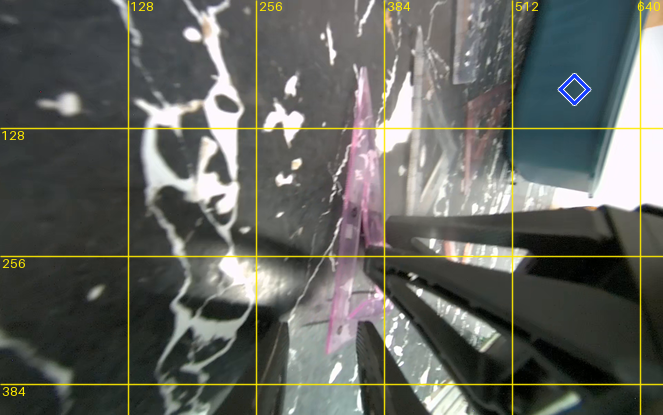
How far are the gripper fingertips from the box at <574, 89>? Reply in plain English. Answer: The straight-line distance between the gripper tips and the box at <574, 89> is 25.6 cm.
